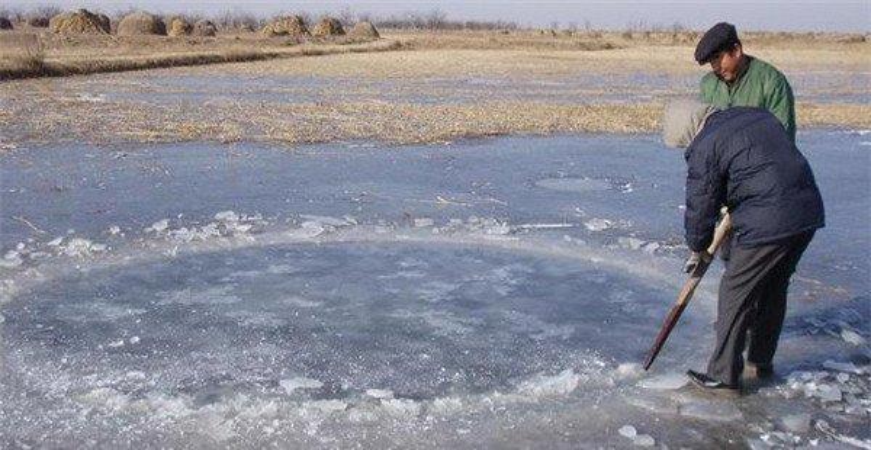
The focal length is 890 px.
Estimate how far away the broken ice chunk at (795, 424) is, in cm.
479.3
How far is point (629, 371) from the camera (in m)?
5.43
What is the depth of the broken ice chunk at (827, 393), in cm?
516.4
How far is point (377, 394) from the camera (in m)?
4.99
